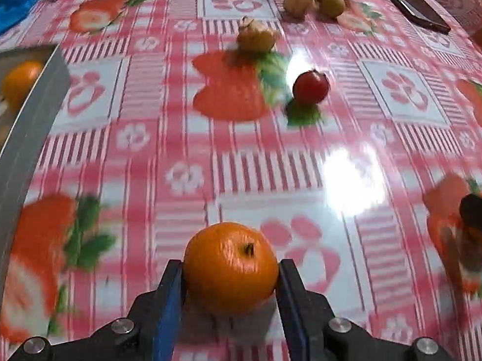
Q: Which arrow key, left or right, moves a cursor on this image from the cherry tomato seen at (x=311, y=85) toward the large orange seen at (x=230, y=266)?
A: Left.
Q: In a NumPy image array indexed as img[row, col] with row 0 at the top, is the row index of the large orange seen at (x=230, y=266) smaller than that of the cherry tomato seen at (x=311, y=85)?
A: No.
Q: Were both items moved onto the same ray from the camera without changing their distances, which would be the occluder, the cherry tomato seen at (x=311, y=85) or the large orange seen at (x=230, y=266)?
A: The large orange.
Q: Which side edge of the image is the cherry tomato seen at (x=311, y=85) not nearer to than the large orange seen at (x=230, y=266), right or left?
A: Left.
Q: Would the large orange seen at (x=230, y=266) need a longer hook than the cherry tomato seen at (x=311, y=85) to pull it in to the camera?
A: No.
